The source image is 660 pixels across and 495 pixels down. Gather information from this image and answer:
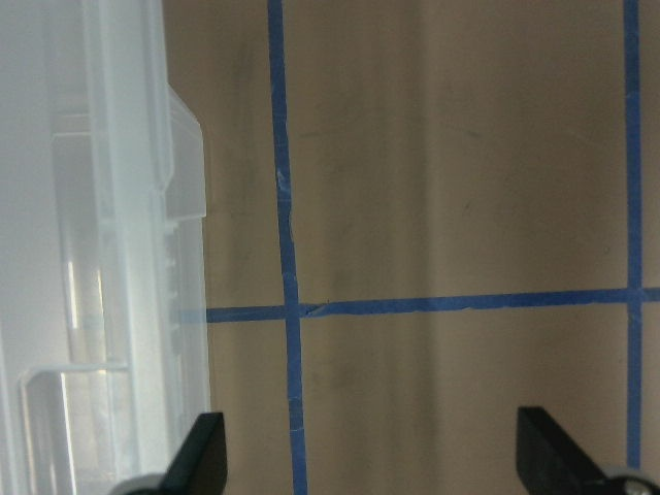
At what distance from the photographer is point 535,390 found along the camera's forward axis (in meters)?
0.337

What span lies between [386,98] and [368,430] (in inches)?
9.07

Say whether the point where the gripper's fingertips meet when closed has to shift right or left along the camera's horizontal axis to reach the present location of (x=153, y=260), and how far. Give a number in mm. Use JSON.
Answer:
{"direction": "left", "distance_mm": 75}

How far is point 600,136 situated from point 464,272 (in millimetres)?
129

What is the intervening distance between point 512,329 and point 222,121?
0.802 ft

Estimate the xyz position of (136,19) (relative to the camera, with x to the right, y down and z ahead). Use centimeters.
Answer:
(-7.1, -8.3, 17.3)

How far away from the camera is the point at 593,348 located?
0.334 metres

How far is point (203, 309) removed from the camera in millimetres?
332

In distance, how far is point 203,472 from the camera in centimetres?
12.0

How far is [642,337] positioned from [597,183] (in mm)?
113

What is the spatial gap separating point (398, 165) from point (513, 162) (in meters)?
0.077

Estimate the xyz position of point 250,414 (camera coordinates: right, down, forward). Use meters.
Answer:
(-0.058, 0.117, 0.338)

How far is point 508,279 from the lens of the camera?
33.1 centimetres

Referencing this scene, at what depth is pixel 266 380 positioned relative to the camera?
1.104ft

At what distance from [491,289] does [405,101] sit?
14.1 centimetres

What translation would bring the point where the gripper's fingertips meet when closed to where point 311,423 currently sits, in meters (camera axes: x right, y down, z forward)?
(-0.026, 0.067, 0.179)

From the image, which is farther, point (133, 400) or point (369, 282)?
point (369, 282)

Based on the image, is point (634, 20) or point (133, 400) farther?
point (634, 20)

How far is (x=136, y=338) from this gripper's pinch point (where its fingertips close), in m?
0.087

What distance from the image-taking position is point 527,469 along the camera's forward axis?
13.7 centimetres

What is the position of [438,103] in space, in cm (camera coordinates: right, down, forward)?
(7.1, -9.7, 32.2)

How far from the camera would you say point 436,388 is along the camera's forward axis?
0.337m

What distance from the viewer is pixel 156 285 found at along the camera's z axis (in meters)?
0.173

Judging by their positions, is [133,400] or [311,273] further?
[311,273]

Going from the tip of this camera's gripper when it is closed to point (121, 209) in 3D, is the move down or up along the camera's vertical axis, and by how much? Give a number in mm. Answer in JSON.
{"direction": "up", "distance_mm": 71}
